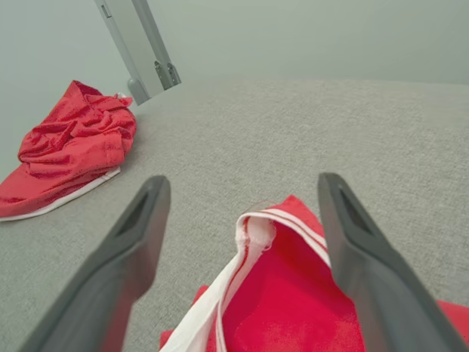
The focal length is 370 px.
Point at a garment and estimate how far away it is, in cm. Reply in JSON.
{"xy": [74, 149], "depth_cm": 40.8}
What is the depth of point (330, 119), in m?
0.367
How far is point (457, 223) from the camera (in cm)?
22.3
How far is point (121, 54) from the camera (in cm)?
109.7
